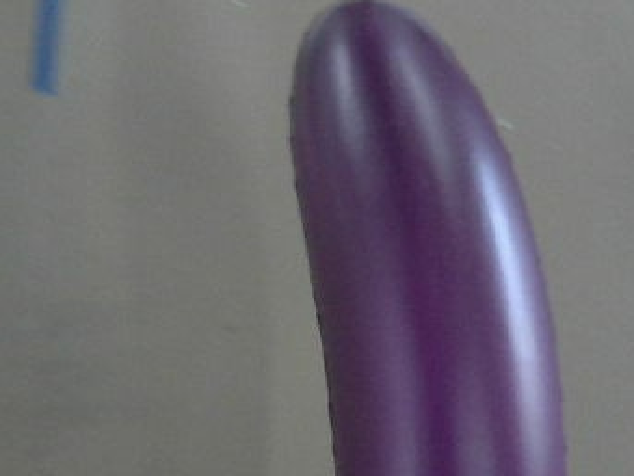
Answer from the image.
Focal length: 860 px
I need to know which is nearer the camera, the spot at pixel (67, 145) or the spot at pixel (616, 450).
Comparing the spot at pixel (67, 145) and the spot at pixel (616, 450), the smaller distance from the camera belongs to the spot at pixel (616, 450).
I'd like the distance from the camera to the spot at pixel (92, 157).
The distance from the camera to the spot at pixel (92, 157) comes out to 34.4 cm.
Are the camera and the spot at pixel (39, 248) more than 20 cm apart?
yes
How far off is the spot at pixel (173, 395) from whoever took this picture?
The estimated depth of the spot at pixel (173, 395) from the camera is 30.7 cm.
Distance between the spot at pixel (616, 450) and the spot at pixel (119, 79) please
The distance of the spot at pixel (616, 450) from the spot at pixel (119, 79) is about 23.6 cm.
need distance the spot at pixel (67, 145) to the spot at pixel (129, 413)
The spot at pixel (67, 145) and the spot at pixel (129, 413) sit about 10.9 cm from each other.
